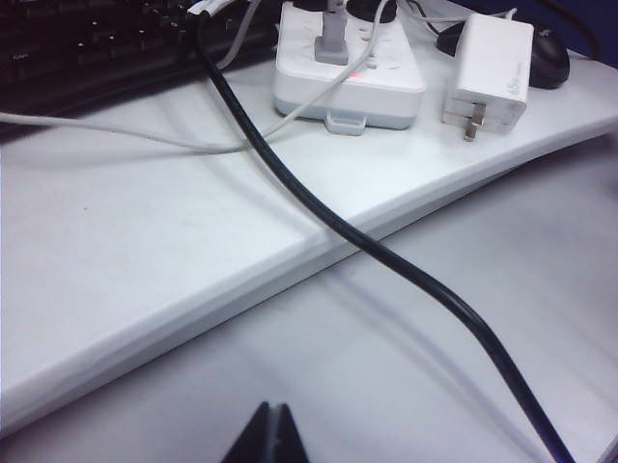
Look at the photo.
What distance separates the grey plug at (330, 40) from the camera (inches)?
Depth: 10.2 in.
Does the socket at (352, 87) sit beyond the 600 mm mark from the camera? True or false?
false
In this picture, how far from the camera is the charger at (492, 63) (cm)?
Depth: 27.1 cm.
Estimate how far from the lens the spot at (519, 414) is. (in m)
Its depth is about 0.205 m.
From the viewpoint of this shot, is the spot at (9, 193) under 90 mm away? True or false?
false
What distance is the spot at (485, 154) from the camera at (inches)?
The depth is 10.5 in.
